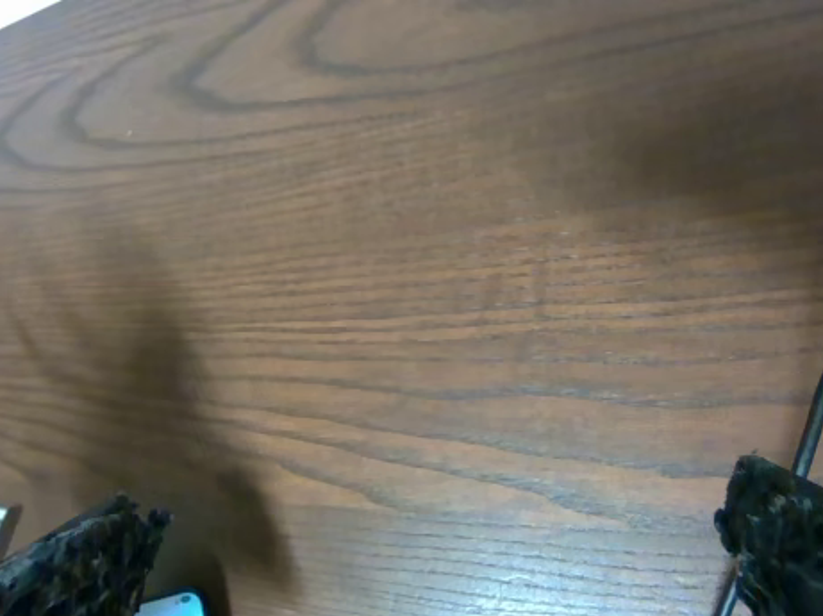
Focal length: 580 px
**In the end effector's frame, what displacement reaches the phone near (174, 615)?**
Left: 0.123 m, down: 0.191 m, forward: 0.133 m.

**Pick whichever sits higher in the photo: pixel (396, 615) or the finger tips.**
The finger tips.

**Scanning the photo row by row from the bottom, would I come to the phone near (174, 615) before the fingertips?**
Yes.

